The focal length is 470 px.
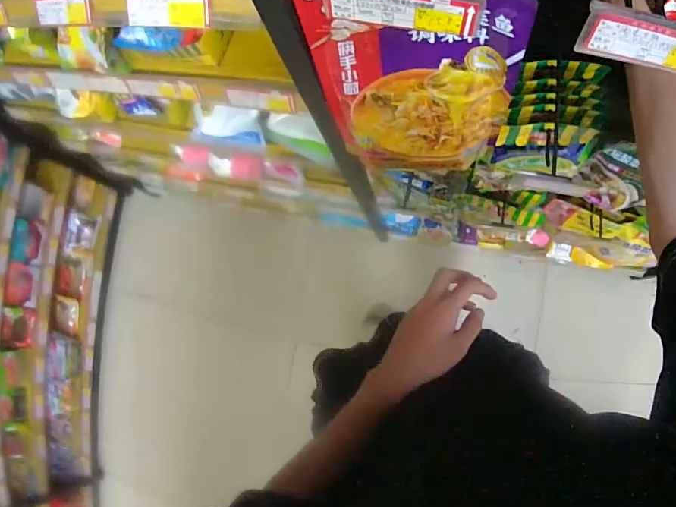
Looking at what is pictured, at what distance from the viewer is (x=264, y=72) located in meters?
0.515

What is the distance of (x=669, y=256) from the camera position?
0.999 feet

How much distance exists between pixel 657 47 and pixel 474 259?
130.9 cm

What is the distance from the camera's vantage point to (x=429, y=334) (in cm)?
48.0

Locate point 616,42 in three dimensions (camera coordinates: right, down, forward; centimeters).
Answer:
(16.7, -12.5, 22.4)

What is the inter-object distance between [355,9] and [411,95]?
6.66 inches

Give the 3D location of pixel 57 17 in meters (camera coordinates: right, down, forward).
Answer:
(-0.317, -0.232, 0.389)

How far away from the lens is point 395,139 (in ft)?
1.542

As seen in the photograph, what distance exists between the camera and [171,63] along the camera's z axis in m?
0.526

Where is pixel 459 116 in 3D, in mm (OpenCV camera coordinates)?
(118, -134, 431)

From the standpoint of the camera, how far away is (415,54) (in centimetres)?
37.5

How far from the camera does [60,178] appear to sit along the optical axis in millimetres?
1303

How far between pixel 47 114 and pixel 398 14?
994 millimetres

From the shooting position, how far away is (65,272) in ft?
4.911

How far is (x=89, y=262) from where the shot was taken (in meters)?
1.555
